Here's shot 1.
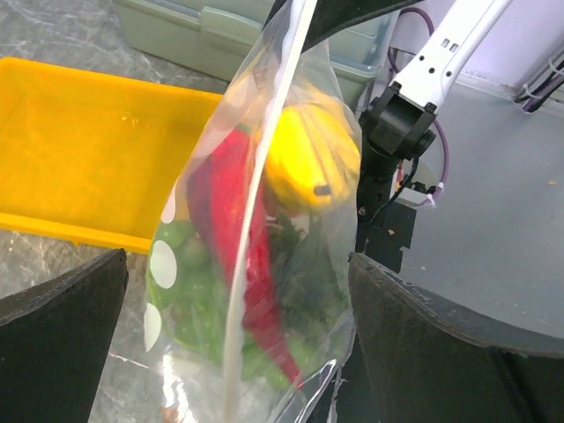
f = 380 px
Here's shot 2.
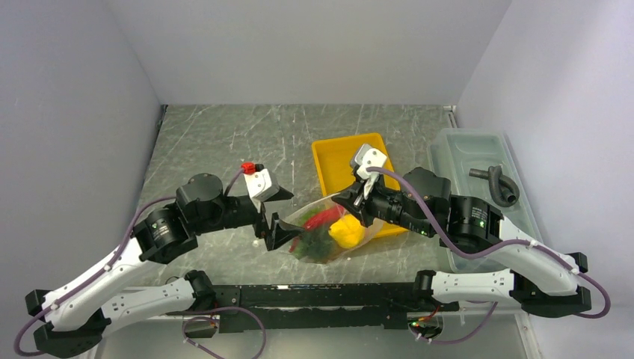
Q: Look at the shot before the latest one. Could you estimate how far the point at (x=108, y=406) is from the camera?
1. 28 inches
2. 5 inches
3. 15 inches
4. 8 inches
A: 3
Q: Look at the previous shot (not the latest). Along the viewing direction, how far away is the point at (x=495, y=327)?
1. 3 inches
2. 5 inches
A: 1
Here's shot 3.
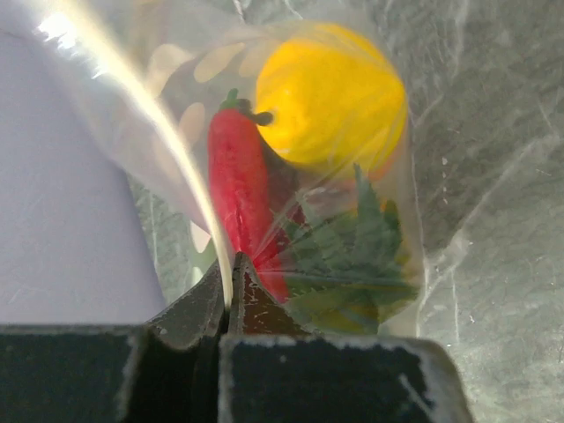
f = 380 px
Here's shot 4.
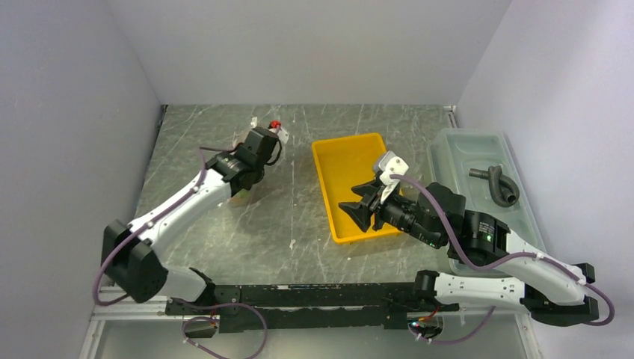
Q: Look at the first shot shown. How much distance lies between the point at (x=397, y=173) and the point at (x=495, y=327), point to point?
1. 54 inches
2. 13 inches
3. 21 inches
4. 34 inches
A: 3
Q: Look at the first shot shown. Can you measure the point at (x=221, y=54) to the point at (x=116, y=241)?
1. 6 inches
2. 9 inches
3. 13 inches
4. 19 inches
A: 3
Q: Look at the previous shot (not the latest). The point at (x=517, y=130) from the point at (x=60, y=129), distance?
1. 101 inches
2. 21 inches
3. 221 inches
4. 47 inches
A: 2
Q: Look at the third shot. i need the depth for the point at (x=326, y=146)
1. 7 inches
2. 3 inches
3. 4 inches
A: 1
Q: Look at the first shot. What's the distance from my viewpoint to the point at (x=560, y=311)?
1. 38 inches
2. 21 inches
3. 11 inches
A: 2
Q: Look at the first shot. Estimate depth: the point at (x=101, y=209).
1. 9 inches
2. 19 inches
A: 2
